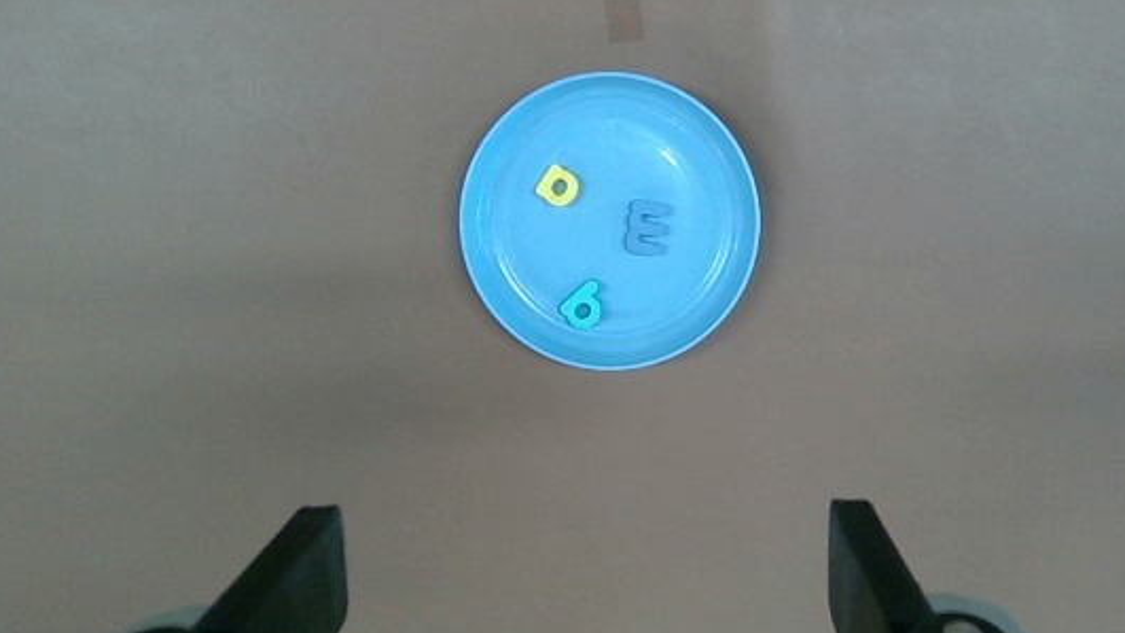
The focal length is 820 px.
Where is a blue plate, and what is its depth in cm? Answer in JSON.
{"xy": [609, 193], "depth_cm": 55.8}
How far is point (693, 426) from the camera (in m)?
0.577
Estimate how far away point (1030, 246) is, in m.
0.566
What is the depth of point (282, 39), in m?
0.553
